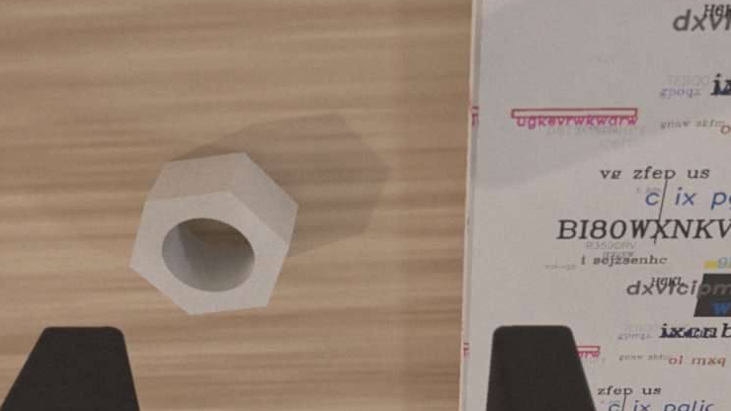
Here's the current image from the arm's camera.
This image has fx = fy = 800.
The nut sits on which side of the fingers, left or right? left
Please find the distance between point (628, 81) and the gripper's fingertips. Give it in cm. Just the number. 6.9
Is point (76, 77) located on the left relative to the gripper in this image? Yes.
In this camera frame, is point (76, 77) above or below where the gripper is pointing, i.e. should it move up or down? up
